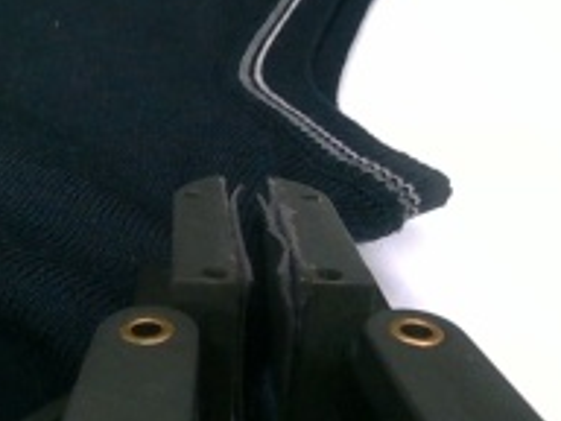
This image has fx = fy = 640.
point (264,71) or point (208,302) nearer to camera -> point (208,302)
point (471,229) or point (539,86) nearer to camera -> point (471,229)
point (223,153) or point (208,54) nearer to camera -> point (223,153)
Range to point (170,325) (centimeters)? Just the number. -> 7.0
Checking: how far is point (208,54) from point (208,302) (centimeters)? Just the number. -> 15.2
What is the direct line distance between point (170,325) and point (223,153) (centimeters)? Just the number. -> 11.7
